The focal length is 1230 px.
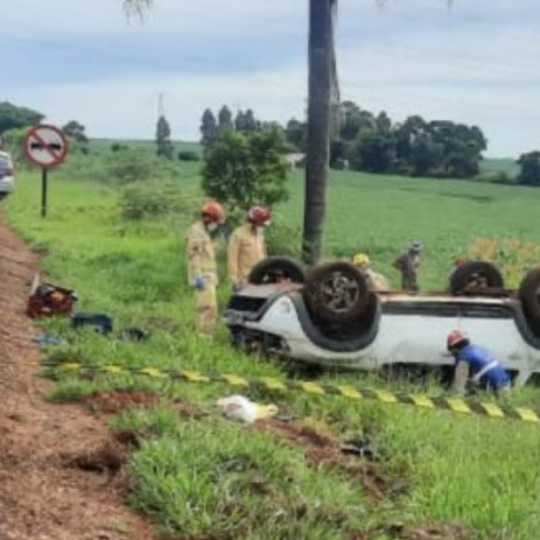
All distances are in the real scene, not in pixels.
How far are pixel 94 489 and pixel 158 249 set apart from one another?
625 inches

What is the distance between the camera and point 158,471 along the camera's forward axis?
242 inches

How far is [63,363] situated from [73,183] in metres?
40.7

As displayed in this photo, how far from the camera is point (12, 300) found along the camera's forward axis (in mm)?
13489

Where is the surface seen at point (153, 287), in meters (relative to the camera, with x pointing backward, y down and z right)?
(-16.51, 0.23, -1.54)

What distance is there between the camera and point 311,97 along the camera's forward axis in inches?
740

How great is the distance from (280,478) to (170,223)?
75.6 feet

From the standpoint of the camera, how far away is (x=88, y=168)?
58.8 meters

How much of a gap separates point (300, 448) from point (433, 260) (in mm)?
21238

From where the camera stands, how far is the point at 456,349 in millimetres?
10533

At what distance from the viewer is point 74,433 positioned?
24.0ft

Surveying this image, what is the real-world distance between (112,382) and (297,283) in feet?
11.2

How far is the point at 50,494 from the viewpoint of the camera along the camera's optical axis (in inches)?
235

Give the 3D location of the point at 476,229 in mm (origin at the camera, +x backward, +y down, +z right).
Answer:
(-44094, -1449, 7406)

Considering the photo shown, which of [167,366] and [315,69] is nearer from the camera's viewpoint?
[167,366]

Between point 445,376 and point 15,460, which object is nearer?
point 15,460

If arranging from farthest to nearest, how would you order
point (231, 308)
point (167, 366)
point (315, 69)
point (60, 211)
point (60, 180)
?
1. point (60, 180)
2. point (60, 211)
3. point (315, 69)
4. point (231, 308)
5. point (167, 366)

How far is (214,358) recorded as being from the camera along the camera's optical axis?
34.1 ft

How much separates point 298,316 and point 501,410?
2982 millimetres

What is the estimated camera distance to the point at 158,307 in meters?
14.6

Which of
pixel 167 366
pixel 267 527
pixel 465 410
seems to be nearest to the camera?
pixel 267 527

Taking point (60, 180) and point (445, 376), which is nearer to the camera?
point (445, 376)

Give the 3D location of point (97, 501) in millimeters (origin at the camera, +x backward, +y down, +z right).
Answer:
(-5989, 1122, -834)
